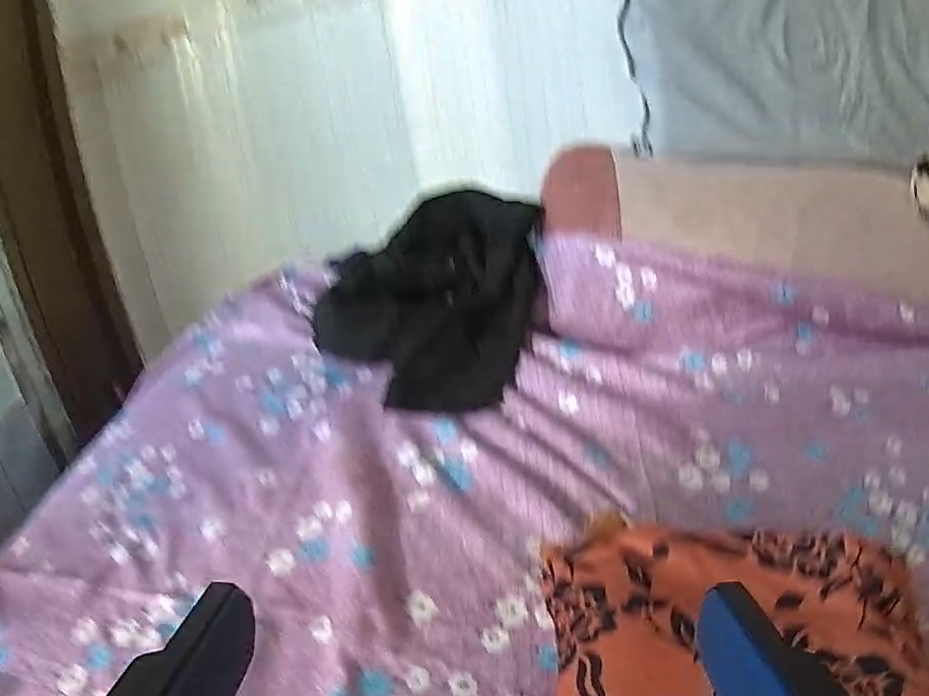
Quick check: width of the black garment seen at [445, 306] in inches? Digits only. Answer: 10.5
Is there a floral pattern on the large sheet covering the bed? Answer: Yes, there is.
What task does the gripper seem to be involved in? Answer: It seems to be handling or tidying cloth items on a bed.
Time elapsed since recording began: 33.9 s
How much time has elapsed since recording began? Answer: 33.9 seconds
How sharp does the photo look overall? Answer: The photo is somewhat blurry, with soft details.
